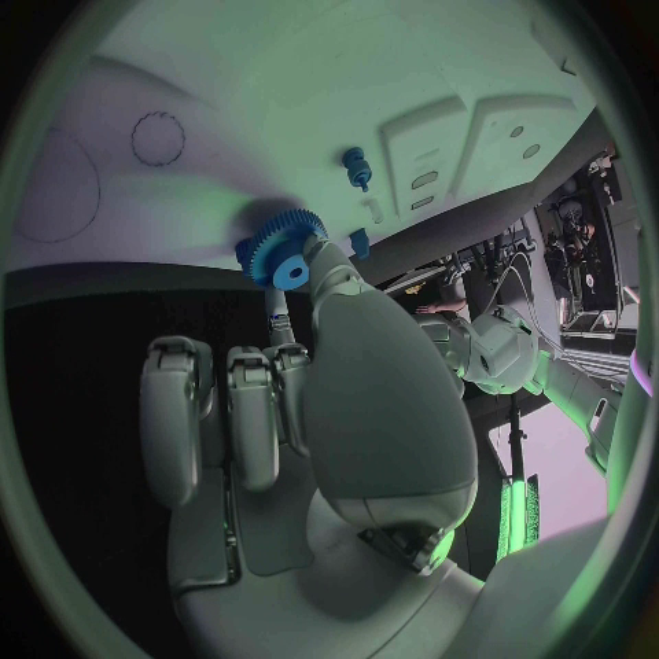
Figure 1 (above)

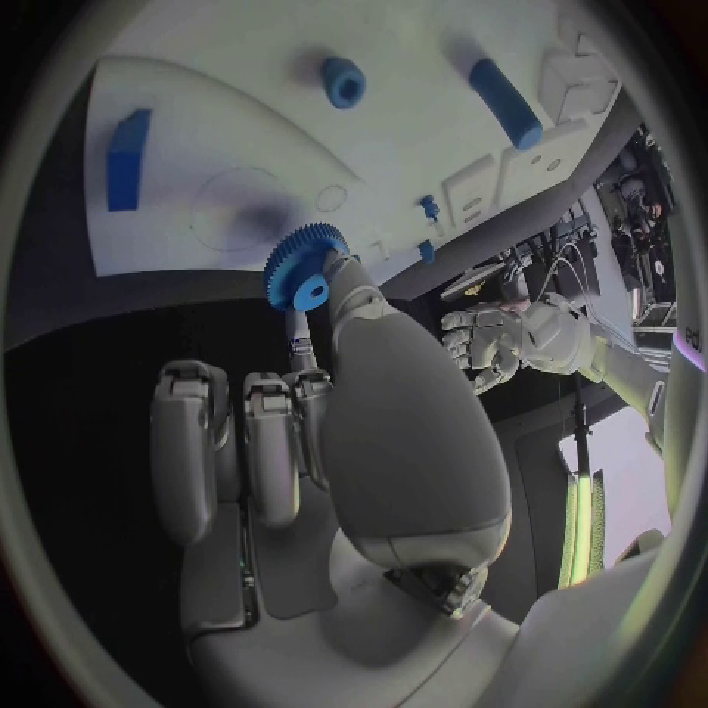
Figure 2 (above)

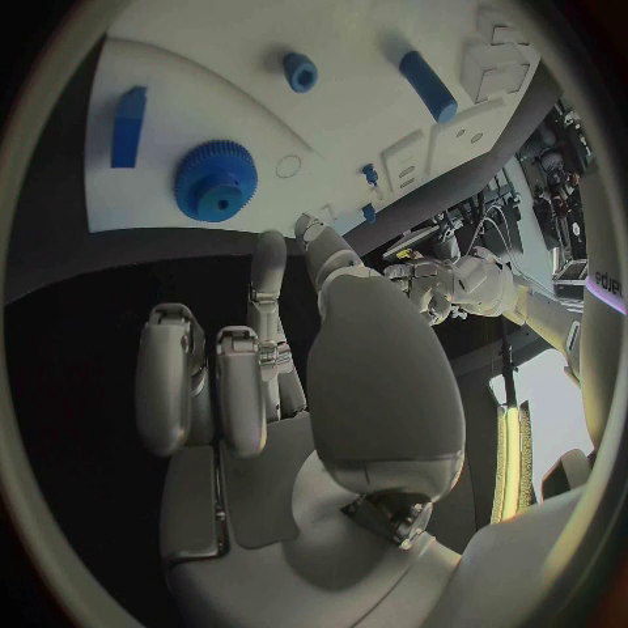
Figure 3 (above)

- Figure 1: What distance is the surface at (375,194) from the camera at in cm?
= 14.0
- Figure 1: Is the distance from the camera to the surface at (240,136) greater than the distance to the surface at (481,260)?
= no
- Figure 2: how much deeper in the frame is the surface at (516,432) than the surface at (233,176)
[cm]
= 174.7
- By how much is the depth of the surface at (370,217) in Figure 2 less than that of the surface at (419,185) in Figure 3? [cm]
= 8.2
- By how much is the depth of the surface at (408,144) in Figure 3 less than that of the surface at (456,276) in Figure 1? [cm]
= 105.1
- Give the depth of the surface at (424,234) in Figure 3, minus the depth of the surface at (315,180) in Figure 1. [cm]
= 118.7
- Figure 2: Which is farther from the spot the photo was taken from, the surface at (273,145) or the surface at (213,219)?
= surface at (213,219)
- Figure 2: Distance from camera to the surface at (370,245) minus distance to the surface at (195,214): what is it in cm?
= 13.9
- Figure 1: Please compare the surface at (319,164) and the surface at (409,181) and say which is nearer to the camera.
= surface at (319,164)
